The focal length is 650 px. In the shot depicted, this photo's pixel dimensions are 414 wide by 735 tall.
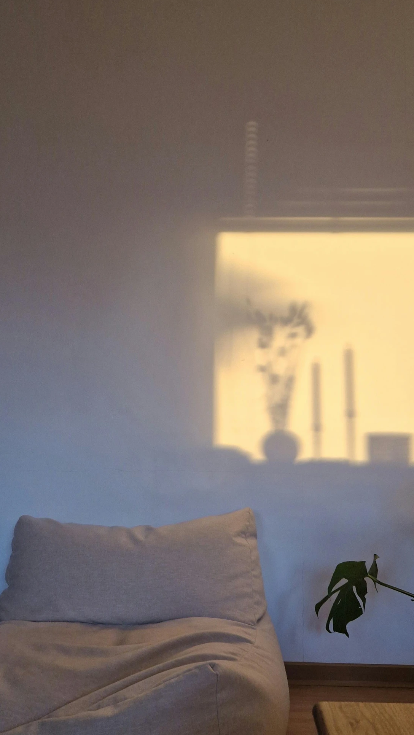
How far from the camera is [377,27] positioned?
9.10ft

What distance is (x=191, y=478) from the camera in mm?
2620

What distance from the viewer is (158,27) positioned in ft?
9.37

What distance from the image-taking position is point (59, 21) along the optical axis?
9.53ft

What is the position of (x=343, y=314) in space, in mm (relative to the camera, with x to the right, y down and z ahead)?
(558, -215, 2656)

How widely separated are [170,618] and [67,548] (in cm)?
47

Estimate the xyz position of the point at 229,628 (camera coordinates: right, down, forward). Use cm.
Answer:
(7, 82, 202)

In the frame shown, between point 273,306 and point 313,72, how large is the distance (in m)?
1.00

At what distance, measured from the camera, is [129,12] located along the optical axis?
2.88m

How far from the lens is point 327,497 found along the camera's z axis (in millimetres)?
2573

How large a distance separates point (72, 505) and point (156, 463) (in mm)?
383

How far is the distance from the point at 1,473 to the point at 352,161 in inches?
76.4

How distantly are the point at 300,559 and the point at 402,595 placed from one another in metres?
0.42

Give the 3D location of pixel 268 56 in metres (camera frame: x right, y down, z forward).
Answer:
(0.26, -1.30, 2.80)

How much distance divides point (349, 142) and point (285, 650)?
209 cm

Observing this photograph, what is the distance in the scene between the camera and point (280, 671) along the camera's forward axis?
6.39 feet

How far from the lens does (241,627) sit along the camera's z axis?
2.09m

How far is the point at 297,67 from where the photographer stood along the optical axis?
2780mm
